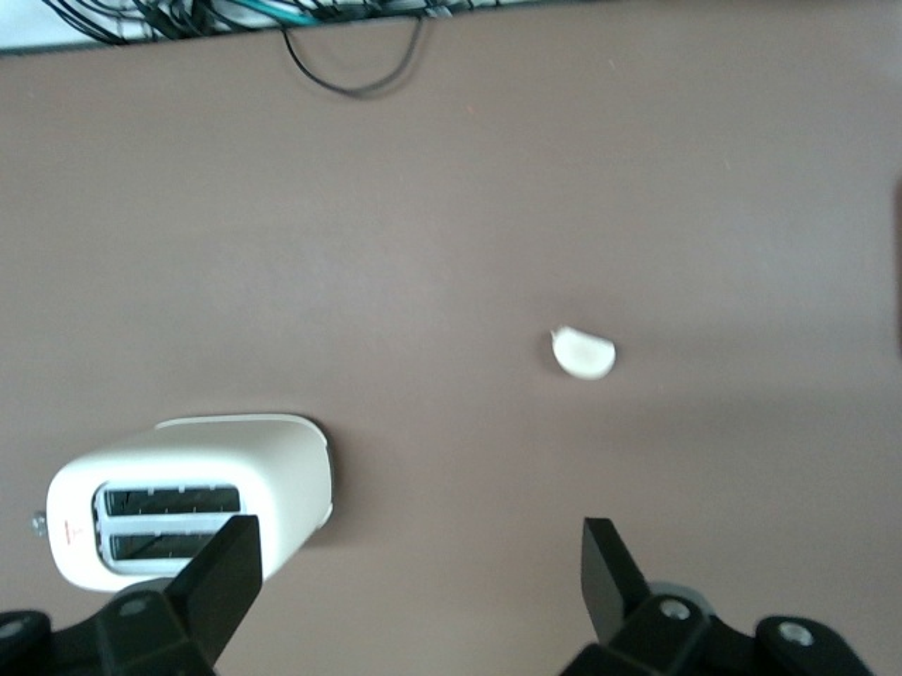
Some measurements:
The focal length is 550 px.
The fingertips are 448 millimeters off the work surface.
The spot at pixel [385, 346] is 0 millimeters above the work surface.
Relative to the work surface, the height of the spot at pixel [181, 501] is 121 millimeters.
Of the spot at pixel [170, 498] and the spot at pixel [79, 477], the spot at pixel [79, 477] is higher.
